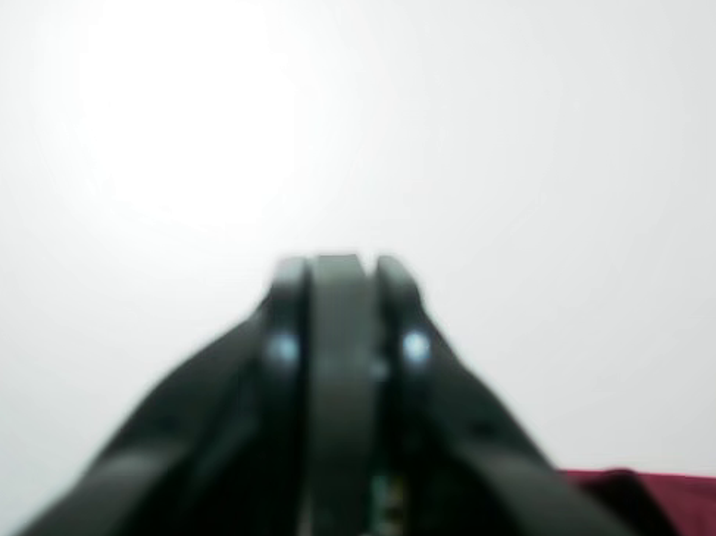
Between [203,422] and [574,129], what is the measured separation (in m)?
0.157

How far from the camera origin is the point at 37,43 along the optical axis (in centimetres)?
18.5

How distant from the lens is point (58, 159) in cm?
18.0

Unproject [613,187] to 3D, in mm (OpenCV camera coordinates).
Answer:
(66, -20, 215)

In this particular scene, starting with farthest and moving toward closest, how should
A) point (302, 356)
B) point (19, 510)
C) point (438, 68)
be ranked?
point (438, 68)
point (19, 510)
point (302, 356)

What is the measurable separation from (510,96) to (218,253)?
0.284 ft

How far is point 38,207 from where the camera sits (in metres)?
0.177

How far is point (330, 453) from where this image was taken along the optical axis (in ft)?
0.313

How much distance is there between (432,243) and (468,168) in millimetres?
22

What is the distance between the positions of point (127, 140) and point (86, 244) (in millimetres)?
26

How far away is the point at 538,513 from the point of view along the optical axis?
0.242 feet

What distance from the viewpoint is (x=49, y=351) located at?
0.559ft

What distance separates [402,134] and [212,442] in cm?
13.1

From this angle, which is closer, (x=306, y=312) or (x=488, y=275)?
(x=306, y=312)

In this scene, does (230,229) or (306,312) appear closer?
(306,312)

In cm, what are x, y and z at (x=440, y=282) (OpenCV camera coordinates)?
(2.0, 0.4, 19.6)

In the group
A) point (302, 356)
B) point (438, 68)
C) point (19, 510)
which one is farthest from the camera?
point (438, 68)

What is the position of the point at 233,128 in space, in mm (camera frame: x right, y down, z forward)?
(-30, -32, 192)

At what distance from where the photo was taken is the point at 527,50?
0.217 metres

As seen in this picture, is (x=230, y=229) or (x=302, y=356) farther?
(x=230, y=229)

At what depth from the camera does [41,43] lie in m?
0.186

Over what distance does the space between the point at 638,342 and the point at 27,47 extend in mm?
164

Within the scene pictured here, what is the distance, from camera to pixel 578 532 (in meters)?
0.071
